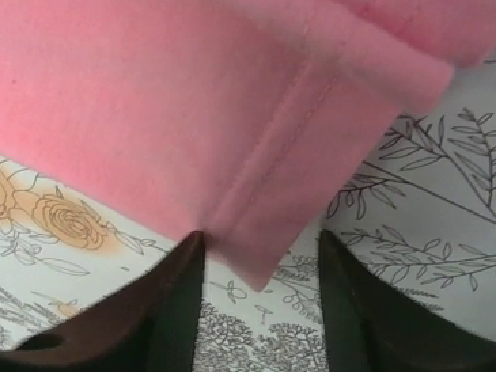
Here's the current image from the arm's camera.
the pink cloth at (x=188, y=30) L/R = Left.
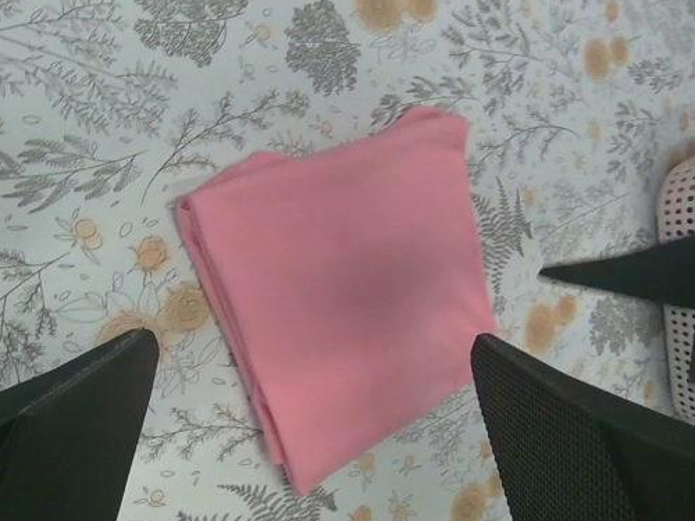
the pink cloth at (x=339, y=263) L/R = Right.
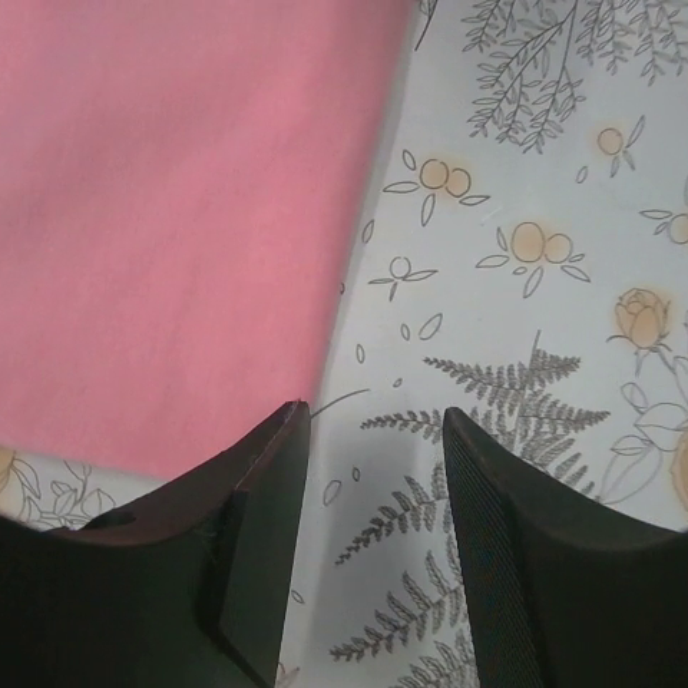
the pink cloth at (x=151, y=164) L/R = Left.
